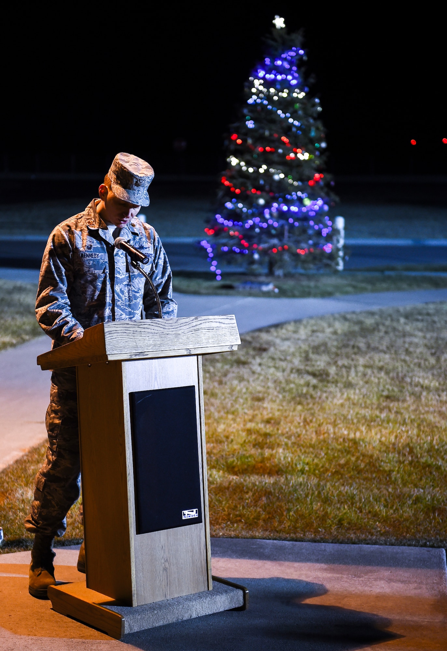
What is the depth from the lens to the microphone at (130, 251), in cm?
717.2
